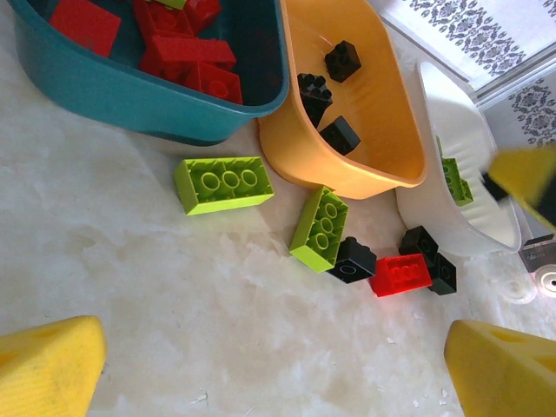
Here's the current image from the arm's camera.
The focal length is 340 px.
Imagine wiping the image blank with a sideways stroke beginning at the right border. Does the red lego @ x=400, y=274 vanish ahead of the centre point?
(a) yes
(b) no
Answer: a
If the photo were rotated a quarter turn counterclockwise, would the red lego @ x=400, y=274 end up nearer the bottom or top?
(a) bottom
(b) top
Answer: b
